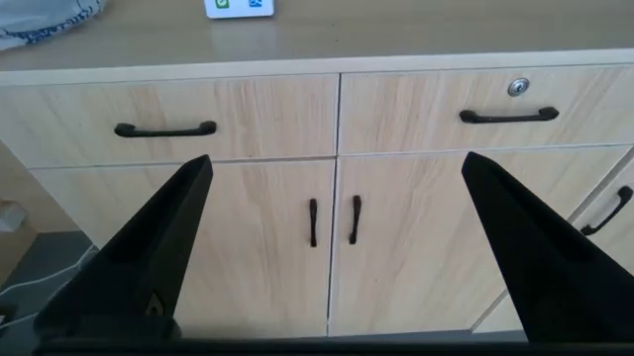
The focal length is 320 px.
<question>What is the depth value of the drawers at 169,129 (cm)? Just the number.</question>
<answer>43.4</answer>
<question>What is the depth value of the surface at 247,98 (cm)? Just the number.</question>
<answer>40.7</answer>
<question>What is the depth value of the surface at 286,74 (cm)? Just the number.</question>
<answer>38.6</answer>
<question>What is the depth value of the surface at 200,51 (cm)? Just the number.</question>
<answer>39.5</answer>
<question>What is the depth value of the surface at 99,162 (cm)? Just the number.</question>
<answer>47.8</answer>
